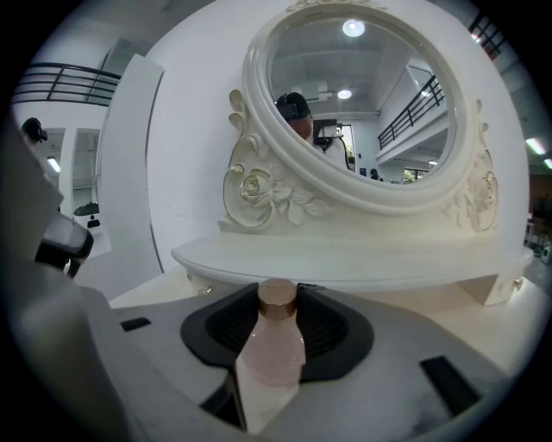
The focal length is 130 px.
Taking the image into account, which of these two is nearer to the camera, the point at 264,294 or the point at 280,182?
the point at 264,294

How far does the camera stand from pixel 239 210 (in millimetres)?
270

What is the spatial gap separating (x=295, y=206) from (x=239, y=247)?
12.0cm

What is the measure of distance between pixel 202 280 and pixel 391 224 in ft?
1.035

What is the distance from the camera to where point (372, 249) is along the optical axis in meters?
0.169

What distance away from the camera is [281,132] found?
19.8 centimetres

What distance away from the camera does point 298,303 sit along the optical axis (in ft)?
0.302

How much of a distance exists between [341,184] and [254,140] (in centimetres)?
17.5

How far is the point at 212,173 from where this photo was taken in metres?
0.348

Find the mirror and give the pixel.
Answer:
(362, 104)

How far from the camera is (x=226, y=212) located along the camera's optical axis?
278mm

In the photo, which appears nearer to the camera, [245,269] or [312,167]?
[245,269]

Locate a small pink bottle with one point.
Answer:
(274, 341)

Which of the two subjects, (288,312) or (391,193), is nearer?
(288,312)

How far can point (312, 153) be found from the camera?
189mm

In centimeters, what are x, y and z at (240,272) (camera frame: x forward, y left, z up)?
(13.9, 4.1, -6.1)

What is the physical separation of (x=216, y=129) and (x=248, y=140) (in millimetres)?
183

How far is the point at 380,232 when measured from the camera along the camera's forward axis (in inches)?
7.31

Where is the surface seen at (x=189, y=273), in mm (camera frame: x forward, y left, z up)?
(188, 147, -93)
